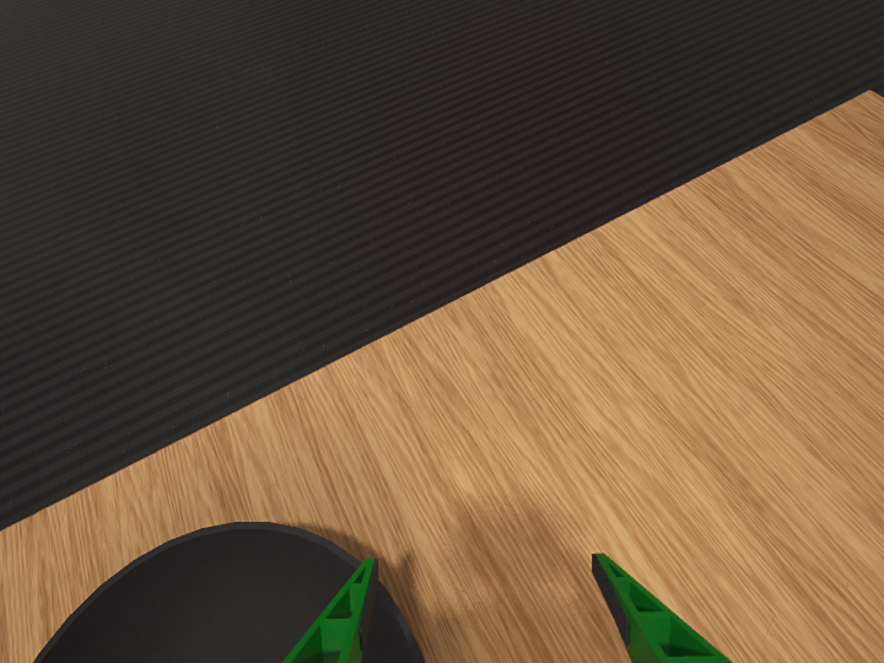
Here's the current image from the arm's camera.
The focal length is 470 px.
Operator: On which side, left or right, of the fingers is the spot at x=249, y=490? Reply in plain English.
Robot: Hmm, left.
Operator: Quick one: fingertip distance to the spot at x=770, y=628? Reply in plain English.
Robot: The spot at x=770, y=628 is 17.0 cm away.
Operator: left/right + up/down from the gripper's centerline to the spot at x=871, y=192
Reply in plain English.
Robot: Translate 30.5 cm right and 14.9 cm up.
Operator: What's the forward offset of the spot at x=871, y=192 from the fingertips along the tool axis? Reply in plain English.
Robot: 22.0 cm from the fingertips.
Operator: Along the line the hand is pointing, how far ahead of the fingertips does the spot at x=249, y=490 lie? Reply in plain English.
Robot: Looks like 11.1 cm.
